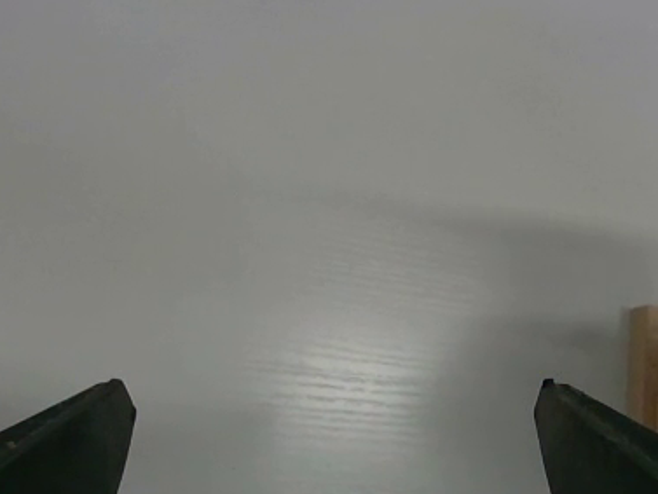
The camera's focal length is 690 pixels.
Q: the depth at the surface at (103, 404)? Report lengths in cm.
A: 13.7cm
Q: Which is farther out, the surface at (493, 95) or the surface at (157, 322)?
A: the surface at (493, 95)
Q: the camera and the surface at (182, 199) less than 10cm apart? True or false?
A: false
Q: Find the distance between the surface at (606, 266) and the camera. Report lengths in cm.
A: 38.1cm
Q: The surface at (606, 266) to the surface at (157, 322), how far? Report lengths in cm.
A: 24.6cm
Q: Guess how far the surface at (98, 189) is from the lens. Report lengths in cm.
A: 32.9cm
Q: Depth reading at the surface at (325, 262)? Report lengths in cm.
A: 34.6cm
